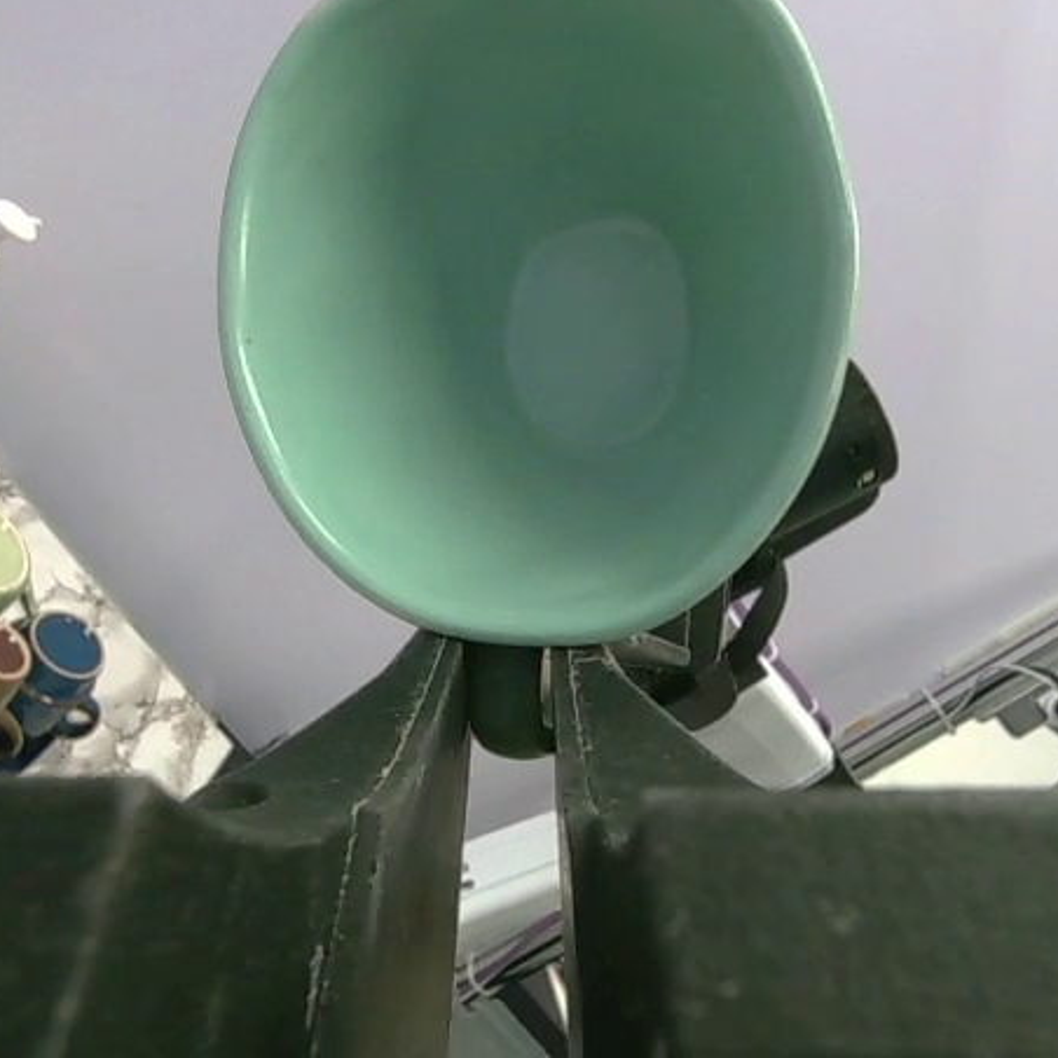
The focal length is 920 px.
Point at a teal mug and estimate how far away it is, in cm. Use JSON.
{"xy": [537, 275], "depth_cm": 15.0}
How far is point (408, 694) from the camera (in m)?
0.102
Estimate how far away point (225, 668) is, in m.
0.828
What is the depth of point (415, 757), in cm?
8.5
